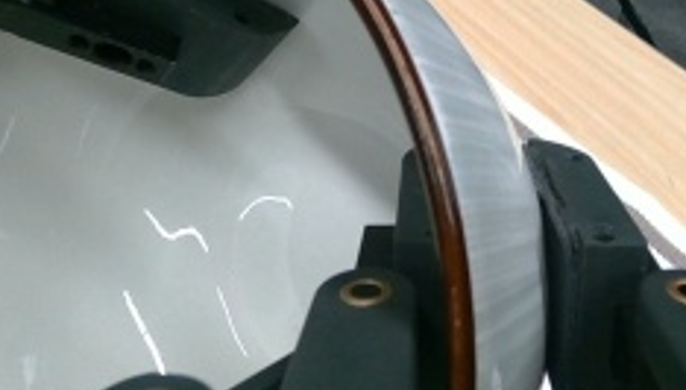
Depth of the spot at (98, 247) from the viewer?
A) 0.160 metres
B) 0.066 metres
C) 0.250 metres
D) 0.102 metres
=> A
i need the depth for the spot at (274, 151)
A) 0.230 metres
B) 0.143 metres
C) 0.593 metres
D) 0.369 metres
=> B
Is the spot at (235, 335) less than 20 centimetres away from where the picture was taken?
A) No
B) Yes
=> B
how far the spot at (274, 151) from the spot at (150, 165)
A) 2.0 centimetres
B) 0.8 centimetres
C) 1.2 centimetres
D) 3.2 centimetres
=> D
